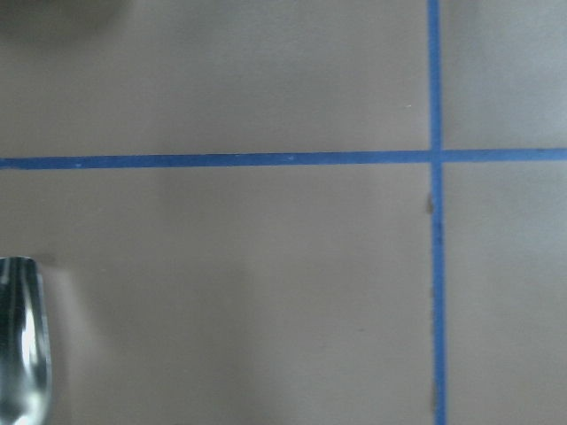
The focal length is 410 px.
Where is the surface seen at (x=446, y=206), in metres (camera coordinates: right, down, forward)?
(0.131, -0.004, 0.334)

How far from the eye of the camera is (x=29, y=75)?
32.8 centimetres

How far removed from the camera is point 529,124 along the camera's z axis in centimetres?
33.9

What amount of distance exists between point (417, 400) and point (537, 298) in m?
0.128

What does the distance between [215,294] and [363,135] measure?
0.175 m

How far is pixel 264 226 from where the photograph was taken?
329mm

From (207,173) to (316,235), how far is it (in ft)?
0.330

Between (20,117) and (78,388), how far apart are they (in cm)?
22.0

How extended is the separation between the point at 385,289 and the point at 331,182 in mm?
97

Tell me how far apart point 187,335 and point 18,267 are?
0.467 ft

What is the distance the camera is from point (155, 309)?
0.324 metres

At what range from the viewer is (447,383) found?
327mm

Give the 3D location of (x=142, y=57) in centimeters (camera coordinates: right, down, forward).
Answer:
(-11.5, -12.5, 33.2)

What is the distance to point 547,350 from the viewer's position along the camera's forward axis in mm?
331

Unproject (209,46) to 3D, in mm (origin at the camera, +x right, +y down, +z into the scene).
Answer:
(-61, -134, 334)

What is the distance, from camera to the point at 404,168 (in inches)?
13.14

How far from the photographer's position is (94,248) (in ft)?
1.064

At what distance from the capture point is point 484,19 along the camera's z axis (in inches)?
13.44
